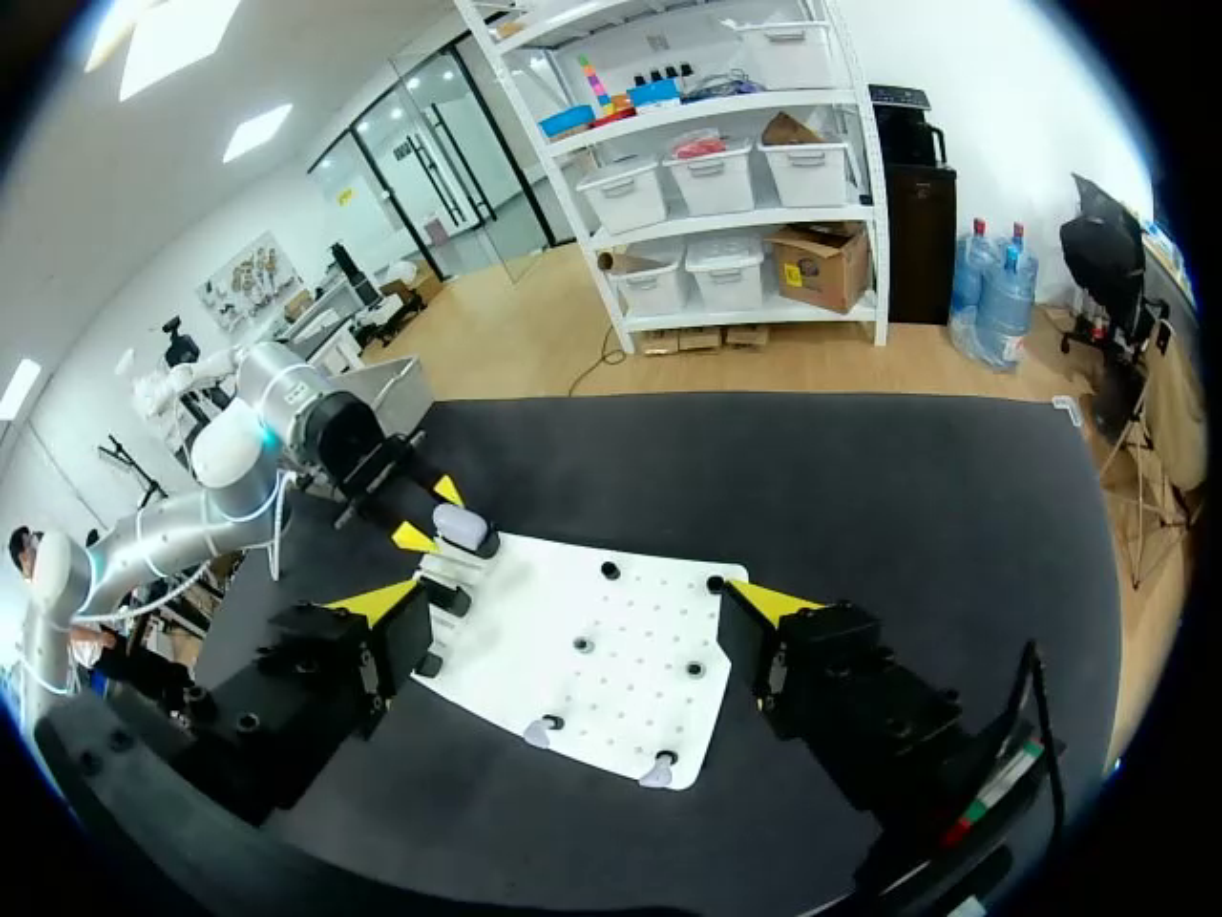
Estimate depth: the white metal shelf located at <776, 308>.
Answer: roughly 141.4 cm
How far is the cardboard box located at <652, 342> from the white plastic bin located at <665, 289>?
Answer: roughly 29.9 cm
